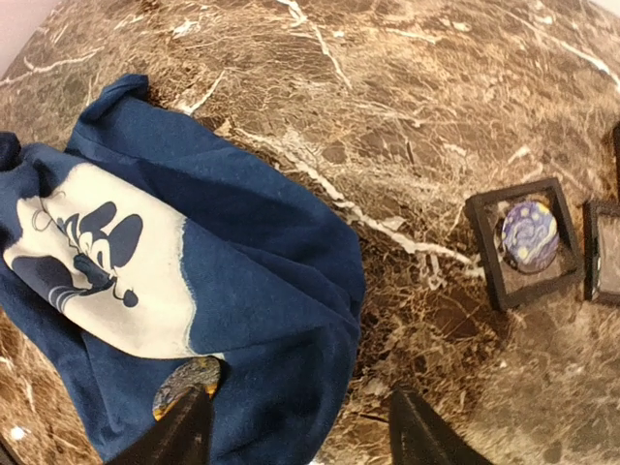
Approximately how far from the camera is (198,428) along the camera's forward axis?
0.258ft

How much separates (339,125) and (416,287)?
0.383 ft

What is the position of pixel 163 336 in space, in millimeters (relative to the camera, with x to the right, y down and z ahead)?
(-60, 45, 130)

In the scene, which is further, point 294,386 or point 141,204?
point 141,204

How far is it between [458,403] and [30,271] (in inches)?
10.65

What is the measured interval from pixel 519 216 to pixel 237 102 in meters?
0.211

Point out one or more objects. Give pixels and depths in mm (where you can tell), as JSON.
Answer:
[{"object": "black square tray", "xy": [484, 254], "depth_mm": 171}, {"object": "brooch", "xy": [186, 385]}]

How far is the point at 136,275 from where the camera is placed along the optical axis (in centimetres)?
13.8

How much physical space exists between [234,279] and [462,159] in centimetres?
16.4

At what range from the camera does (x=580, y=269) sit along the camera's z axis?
154 mm

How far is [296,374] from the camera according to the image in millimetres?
111

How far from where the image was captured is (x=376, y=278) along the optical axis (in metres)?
0.186

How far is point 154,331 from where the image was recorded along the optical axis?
0.441 ft

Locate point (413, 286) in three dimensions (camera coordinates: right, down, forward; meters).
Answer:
(0.064, 0.030, 0.181)

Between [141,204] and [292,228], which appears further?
[292,228]

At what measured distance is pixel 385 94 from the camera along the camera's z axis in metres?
0.217

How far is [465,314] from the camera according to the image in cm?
17.1

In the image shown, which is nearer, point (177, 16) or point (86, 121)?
point (86, 121)
